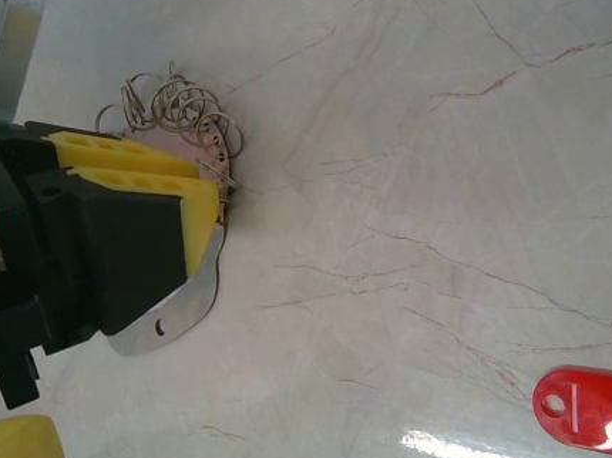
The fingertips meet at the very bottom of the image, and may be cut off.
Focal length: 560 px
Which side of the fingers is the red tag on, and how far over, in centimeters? Right: 7 centimeters
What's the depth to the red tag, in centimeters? 15 centimeters
